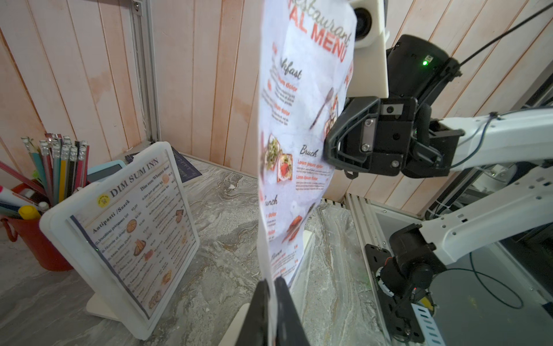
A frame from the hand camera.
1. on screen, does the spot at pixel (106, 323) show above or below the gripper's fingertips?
below
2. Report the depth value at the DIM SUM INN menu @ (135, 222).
24.2 cm
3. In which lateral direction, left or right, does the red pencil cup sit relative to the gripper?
left
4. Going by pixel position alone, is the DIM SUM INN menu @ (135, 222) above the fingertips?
yes
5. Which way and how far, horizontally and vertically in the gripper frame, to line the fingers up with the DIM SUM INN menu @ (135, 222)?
left by 17.1 cm, then down by 6.9 cm
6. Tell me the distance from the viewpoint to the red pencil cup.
29.5 cm
